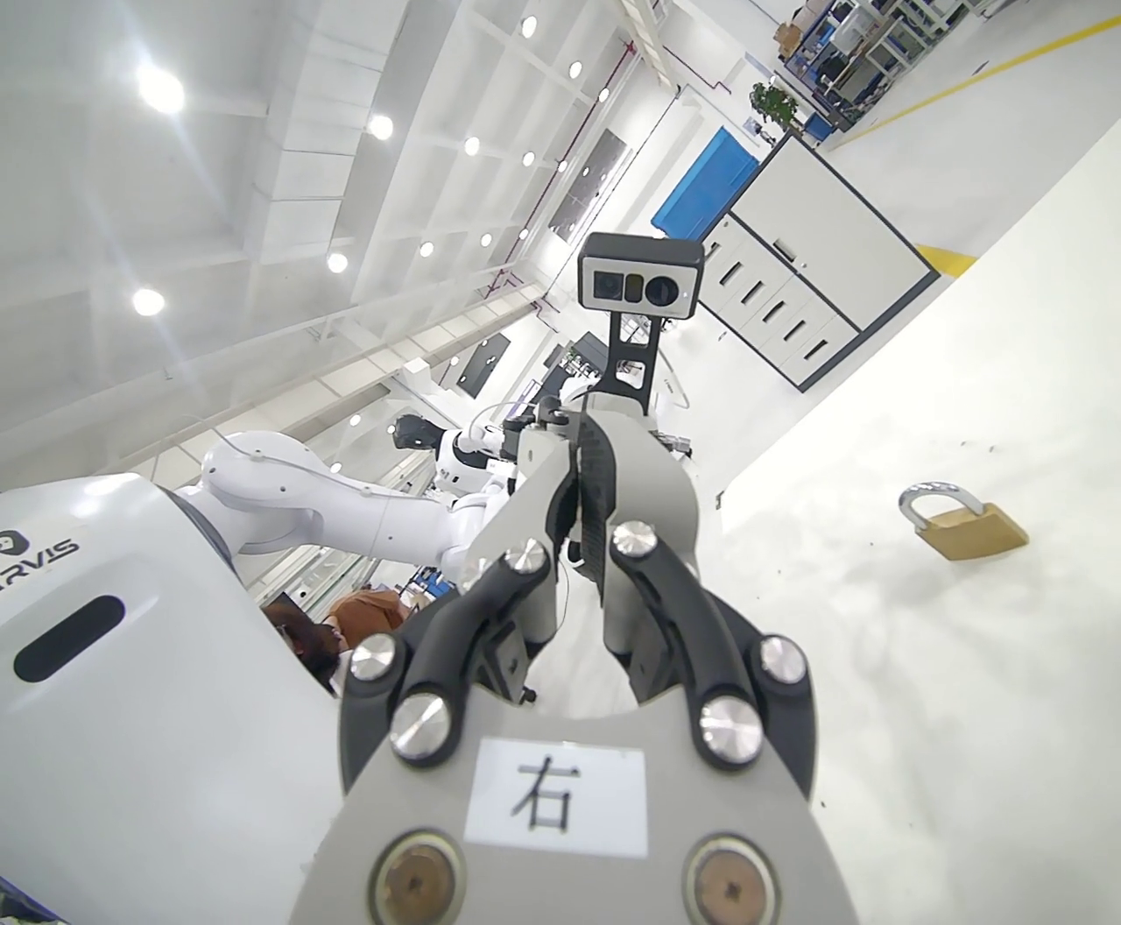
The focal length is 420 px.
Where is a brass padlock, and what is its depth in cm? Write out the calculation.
Position in the image: (963, 528)
Opposite edges: (900, 495), (1007, 551)
Span in the image = sqrt((1007 - 900)^2 + (551 - 495)^2) = 121 px
True span ≈ 6.4 cm
Distance from the camera = focal length * true span / span in the image = 420 * 6.4 / 121 = 22.2 cm
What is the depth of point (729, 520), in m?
0.517
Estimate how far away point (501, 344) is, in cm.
549.9
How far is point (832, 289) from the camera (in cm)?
179.1
